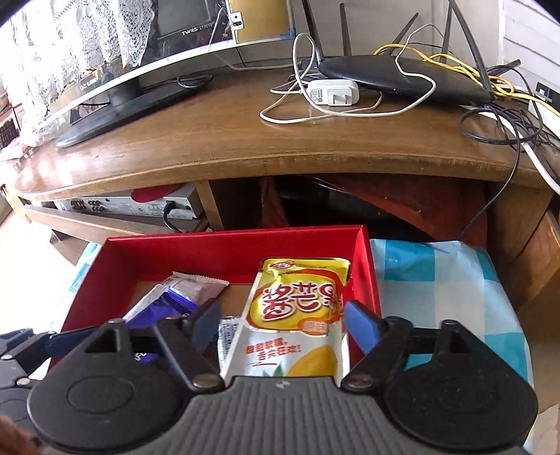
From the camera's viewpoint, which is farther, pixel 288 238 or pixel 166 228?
pixel 166 228

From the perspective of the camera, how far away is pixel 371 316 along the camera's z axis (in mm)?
102

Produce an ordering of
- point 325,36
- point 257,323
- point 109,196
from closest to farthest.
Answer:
point 257,323
point 109,196
point 325,36

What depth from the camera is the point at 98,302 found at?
228 millimetres

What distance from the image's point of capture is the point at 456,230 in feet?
0.918

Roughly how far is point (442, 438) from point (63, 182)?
428mm

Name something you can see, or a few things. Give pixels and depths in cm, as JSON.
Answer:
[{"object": "yellow mango pouch", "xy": [298, 308], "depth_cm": 14.2}, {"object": "wooden TV stand", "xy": [245, 147], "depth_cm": 20.9}, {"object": "blue-and-white checked cloth", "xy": [438, 280], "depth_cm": 22.8}]

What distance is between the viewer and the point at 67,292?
0.292 metres

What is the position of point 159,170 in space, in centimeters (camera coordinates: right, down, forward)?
(-11.1, -6.5, 21.0)

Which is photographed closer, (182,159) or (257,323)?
(257,323)

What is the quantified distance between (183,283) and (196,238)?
4.9 centimetres

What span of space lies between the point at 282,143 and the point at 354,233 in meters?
0.097

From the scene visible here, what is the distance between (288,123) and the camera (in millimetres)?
229

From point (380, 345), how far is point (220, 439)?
55 millimetres

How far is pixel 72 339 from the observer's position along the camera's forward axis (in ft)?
0.441

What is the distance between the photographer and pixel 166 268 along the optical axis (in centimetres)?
27.3

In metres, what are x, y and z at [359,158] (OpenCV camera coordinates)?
(0.057, -0.063, 0.181)

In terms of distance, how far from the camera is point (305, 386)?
0.181ft
